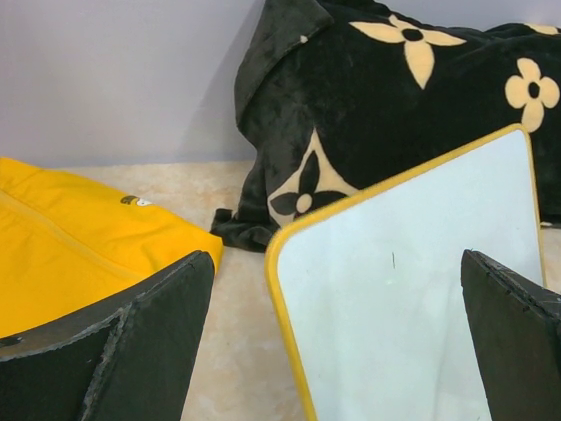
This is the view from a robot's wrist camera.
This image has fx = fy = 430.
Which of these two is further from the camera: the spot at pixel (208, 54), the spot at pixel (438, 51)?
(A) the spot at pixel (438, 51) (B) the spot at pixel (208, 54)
B
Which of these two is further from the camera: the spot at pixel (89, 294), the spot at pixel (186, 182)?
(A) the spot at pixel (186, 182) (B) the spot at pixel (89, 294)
A
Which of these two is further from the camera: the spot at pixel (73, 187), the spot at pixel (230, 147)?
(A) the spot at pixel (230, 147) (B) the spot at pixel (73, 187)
A
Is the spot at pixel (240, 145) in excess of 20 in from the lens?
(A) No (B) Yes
B
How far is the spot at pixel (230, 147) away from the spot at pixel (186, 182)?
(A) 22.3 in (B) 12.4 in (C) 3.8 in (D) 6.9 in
C
